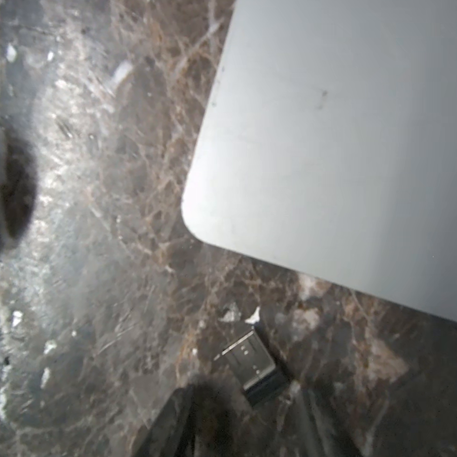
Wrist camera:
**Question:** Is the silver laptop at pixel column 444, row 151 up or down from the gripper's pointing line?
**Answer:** Up

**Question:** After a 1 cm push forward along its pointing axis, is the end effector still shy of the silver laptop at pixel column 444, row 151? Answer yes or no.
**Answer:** Yes

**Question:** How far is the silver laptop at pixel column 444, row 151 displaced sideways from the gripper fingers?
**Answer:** Right by 58 mm

